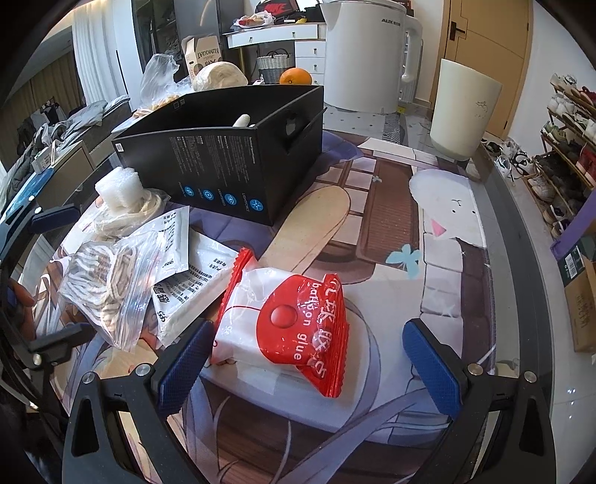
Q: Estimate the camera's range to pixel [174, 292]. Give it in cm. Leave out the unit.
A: 11.6
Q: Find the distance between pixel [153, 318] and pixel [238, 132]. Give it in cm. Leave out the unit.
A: 12.3
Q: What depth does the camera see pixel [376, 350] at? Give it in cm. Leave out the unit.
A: 11.1
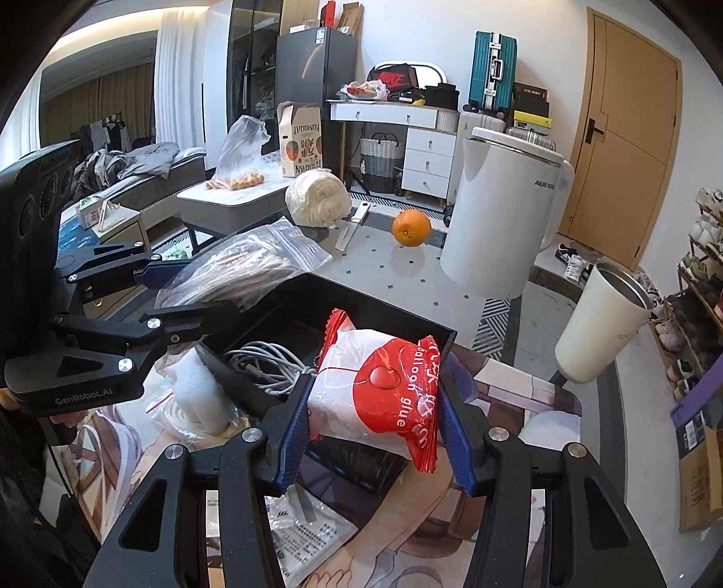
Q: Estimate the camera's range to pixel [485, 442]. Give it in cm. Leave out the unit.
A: 7.4
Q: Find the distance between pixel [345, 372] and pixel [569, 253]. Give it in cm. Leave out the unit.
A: 185.2
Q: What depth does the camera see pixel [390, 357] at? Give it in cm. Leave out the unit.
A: 11.2
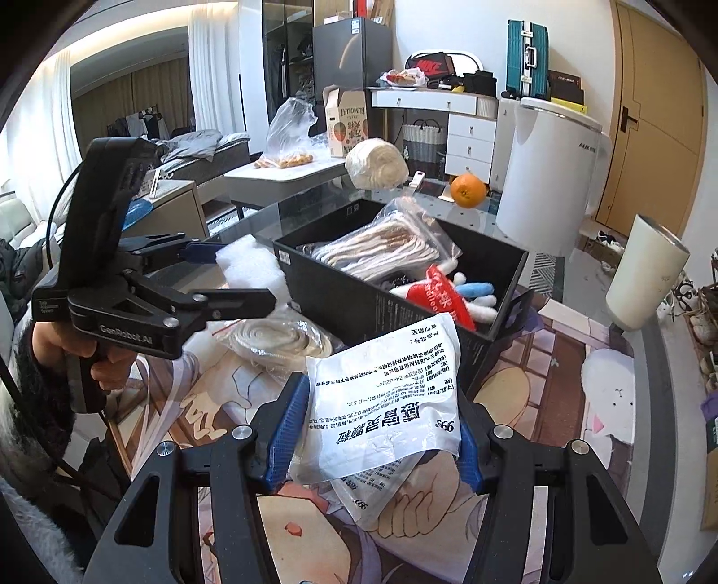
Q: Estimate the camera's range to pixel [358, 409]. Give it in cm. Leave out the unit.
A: 10.2
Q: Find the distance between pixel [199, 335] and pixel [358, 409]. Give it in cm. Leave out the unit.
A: 20.7
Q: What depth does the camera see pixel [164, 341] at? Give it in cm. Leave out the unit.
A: 9.8
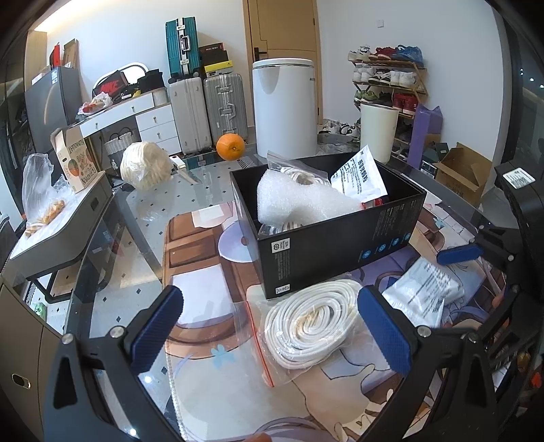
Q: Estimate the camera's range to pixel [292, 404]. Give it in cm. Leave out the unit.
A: 10.5
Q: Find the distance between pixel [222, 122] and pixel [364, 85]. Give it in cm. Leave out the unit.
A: 133.5
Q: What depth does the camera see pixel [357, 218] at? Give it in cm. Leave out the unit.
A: 14.9
